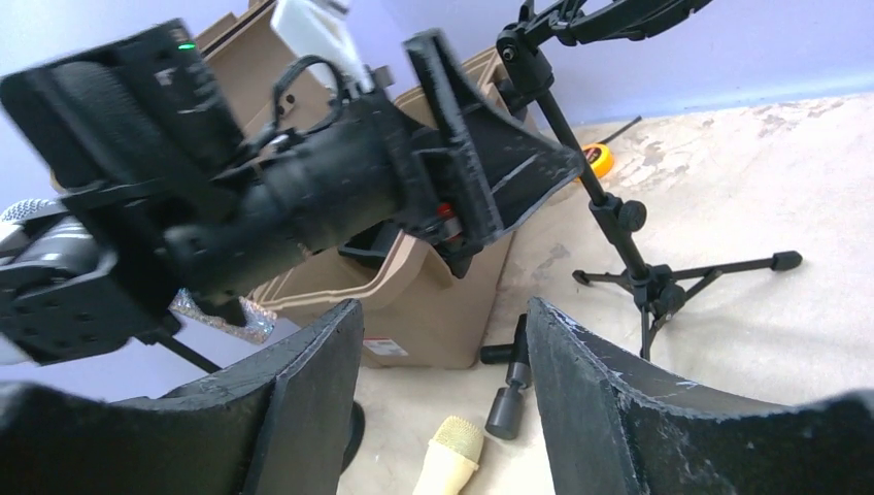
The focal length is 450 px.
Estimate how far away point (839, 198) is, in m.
0.383
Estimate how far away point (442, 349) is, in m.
0.472
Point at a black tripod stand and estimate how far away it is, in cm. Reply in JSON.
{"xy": [635, 20], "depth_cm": 18.4}
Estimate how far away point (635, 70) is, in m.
0.609
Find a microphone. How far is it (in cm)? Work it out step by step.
Location: (450, 464)
Endpoints: (426, 452), (476, 469)
Size in pixels = √((476 - 426)² + (469 - 452)²) = 53 px
Physical size ≈ 4.6 cm
Depth = focal length × physical size / size in pixels = 450 × 4.6 / 53 = 39.1 cm
